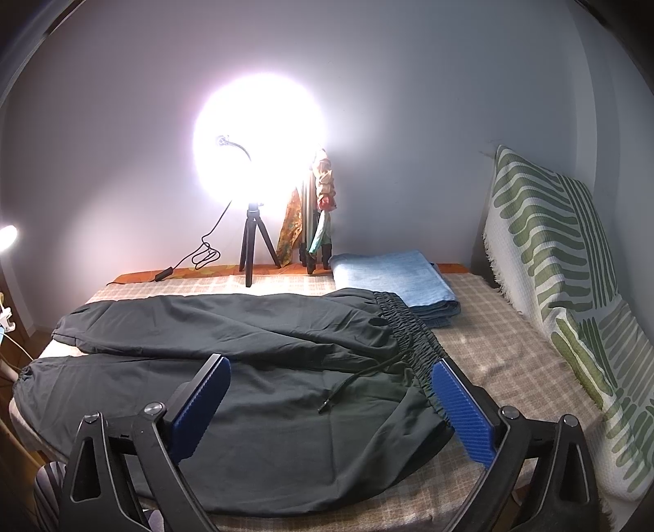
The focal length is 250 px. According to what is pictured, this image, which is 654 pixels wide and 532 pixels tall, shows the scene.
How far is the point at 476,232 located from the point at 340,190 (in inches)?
18.85

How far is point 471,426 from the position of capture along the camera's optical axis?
2.69 inches

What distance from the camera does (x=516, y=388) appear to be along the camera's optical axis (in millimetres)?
309

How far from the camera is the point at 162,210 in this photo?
0.586 metres

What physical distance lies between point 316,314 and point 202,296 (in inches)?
10.63

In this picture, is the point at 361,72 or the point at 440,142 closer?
the point at 361,72

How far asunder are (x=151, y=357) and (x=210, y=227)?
0.410m

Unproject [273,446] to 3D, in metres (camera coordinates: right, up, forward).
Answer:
(-0.064, -0.185, 0.240)

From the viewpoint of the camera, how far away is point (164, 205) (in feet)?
1.901

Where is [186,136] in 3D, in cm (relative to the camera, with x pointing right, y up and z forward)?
(-37.5, 38.7, 50.0)

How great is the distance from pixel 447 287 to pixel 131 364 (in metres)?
0.635

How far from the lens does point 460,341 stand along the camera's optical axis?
42.4 cm

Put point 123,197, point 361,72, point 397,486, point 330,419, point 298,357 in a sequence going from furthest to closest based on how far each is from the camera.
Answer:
point 123,197 → point 361,72 → point 298,357 → point 330,419 → point 397,486

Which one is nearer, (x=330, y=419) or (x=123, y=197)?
(x=330, y=419)

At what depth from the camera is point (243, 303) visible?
1.579ft

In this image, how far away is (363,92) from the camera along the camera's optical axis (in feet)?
1.669

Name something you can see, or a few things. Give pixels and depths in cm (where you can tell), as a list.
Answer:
- pants [245,368]: 33.7 cm
- folded blue towel [393,278]: 55.4 cm
- green striped cushion [564,287]

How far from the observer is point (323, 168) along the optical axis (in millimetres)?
517
